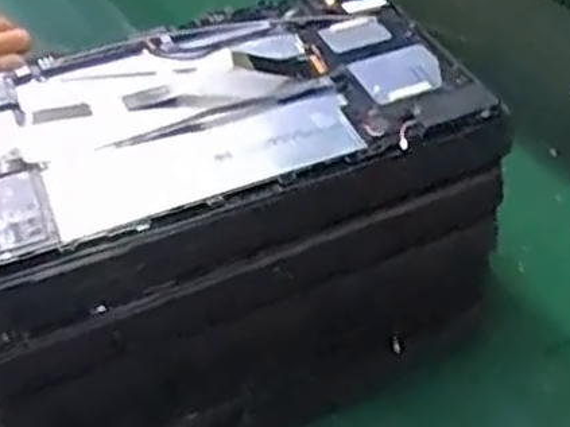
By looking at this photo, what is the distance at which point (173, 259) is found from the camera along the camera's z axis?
371mm

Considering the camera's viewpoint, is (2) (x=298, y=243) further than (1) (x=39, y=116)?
No

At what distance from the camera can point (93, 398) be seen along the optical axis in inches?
15.56

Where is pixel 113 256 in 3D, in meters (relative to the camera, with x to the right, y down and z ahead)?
(-0.066, 0.017, 0.363)

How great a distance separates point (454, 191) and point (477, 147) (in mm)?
22

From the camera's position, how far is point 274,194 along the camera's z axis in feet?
1.24

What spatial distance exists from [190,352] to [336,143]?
0.363 ft

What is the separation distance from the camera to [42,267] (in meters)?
0.36

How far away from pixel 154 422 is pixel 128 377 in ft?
0.10

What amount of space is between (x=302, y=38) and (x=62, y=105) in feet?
0.40

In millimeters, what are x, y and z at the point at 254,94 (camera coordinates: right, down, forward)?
(-14, -56, 433)

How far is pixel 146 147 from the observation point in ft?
1.36

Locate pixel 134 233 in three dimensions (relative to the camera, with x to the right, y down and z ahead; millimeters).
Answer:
(-59, 8, 367)

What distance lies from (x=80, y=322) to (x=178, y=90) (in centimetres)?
13.0

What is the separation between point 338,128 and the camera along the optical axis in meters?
0.40

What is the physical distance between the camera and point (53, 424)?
39.7 cm

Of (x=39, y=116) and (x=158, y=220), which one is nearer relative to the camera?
(x=158, y=220)

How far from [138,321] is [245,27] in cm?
18.1

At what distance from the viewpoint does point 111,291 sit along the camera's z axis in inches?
14.52

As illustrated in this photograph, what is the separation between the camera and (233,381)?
0.41 meters
